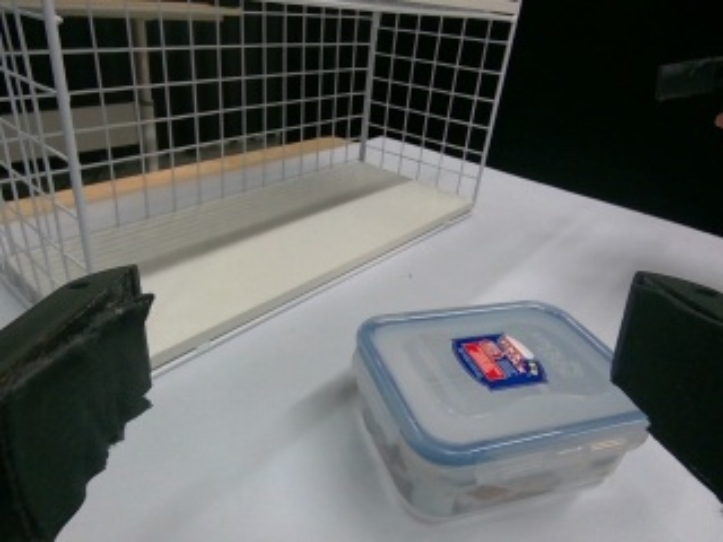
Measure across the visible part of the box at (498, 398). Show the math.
Actual size ≈ 9.3 cm
Opposite edges: (477, 307), (523, 498)
Size in pixels = sqrt((523 - 477)^2 + (498 - 307)^2) = 196 px
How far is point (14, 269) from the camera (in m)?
0.322
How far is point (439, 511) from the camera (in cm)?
20.5
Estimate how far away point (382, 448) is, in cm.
22.4
